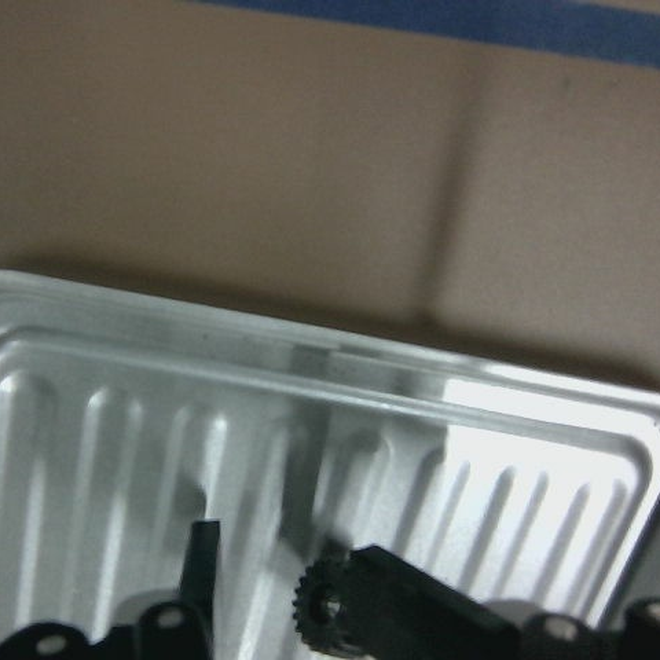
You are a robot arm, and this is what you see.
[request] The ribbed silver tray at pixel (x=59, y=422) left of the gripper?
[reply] Yes.
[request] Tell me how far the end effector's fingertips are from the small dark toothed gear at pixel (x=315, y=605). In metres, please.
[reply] 0.012 metres.
